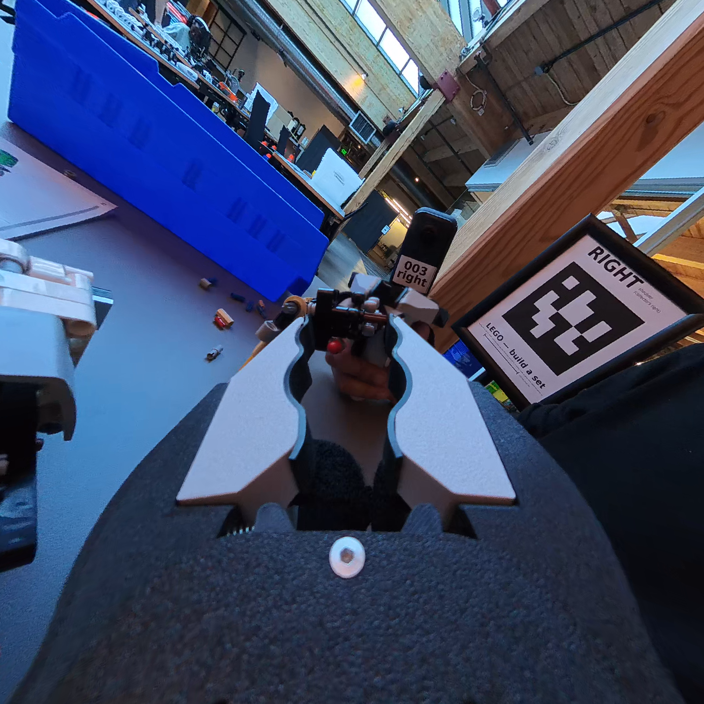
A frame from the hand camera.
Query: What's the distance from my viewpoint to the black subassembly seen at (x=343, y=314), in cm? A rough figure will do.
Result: approx. 14 centimetres
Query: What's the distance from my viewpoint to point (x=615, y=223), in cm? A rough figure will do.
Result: approx. 377 centimetres
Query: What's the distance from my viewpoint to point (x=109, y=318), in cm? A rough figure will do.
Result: approx. 18 centimetres
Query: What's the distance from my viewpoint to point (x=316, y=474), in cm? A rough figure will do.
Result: approx. 9 centimetres
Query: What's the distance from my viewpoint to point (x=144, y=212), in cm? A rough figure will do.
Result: approx. 30 centimetres
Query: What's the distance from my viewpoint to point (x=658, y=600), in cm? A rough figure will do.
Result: approx. 20 centimetres
